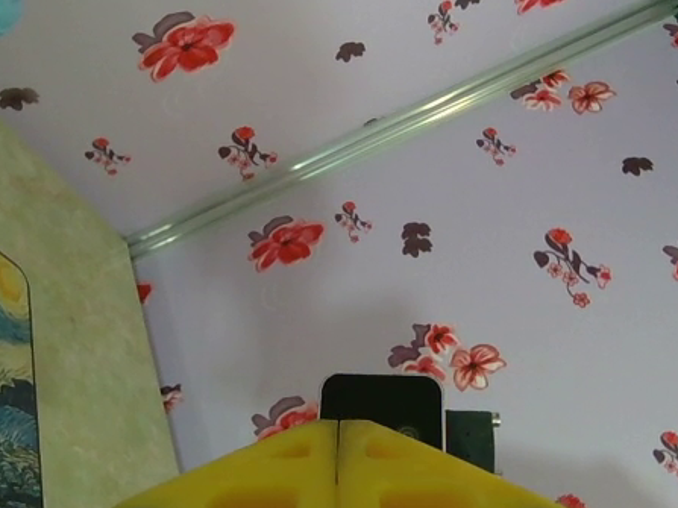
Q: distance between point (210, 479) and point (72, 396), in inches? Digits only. 21
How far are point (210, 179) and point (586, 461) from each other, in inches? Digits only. 24
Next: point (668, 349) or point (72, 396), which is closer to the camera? point (72, 396)
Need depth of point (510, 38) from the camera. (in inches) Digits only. 35
